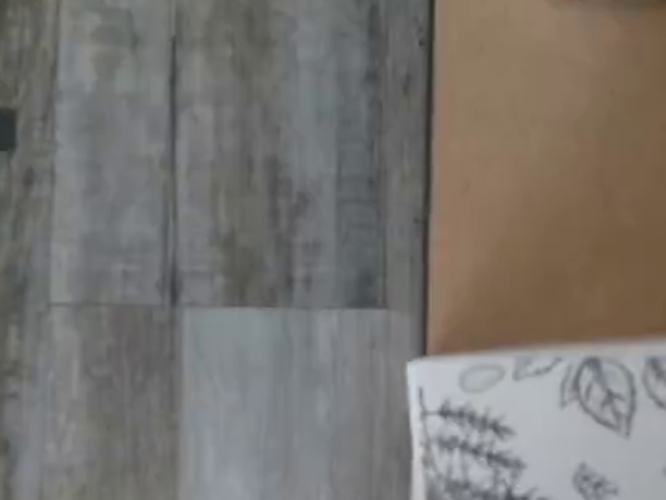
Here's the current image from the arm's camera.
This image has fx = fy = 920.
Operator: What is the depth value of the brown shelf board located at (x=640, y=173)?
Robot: 29.5 centimetres.
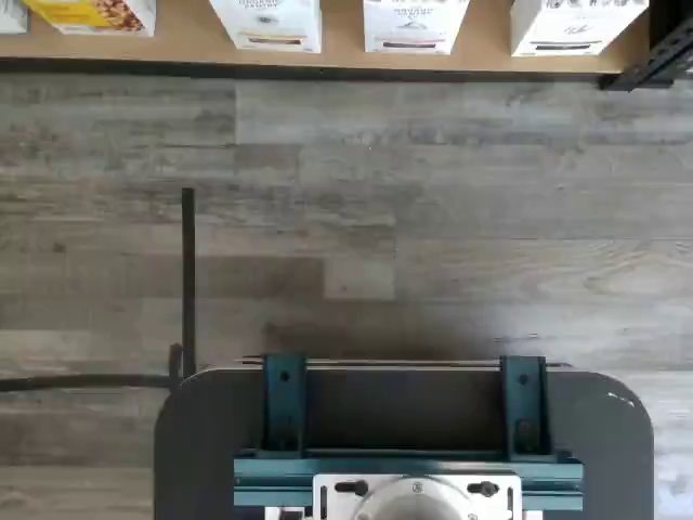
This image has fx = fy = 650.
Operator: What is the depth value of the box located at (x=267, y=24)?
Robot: 82.1 centimetres.
